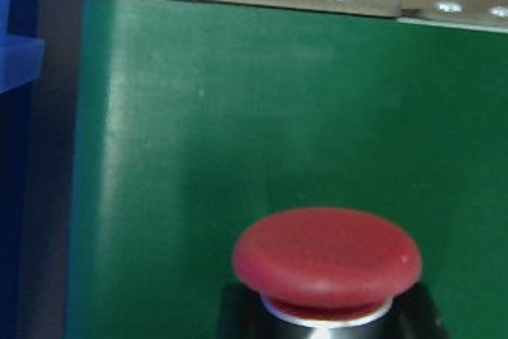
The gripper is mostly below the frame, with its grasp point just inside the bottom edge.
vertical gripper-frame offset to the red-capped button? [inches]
up 1.0

